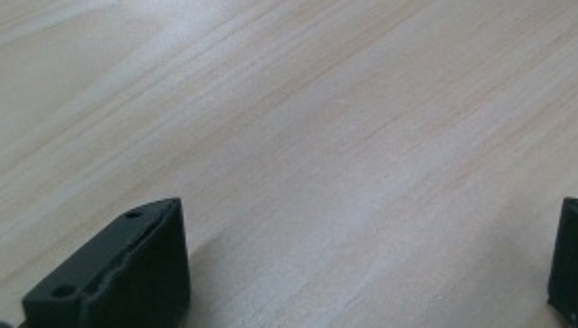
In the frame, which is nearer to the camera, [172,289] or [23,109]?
[172,289]

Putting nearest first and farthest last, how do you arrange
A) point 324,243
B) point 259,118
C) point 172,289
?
1. point 172,289
2. point 324,243
3. point 259,118

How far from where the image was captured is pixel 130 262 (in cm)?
7.0

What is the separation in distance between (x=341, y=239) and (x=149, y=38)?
0.290 ft

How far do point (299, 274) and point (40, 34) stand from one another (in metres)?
0.113

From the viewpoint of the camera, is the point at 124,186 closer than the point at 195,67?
Yes

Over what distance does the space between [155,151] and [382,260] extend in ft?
0.215

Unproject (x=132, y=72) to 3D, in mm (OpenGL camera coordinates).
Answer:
(-46, 27, -139)

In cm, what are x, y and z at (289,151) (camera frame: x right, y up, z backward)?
(0.0, 0.3, -12.1)

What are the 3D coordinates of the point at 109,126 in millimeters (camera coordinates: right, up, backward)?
(-49, 10, -129)

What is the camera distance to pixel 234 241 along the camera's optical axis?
0.108 metres

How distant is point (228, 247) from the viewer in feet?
0.352

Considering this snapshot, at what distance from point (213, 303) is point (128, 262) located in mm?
35

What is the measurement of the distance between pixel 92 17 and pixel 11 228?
74 mm

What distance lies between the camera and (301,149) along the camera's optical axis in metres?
0.121

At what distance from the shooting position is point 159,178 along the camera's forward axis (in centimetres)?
11.9

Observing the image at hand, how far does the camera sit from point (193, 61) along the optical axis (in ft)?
0.459

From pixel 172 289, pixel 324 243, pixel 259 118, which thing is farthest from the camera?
pixel 259 118

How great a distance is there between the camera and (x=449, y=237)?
10.5 centimetres

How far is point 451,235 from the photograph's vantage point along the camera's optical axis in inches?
4.13

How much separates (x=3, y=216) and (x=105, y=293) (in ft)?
0.226

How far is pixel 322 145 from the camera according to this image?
0.121m

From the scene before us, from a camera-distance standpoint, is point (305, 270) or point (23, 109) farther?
point (23, 109)
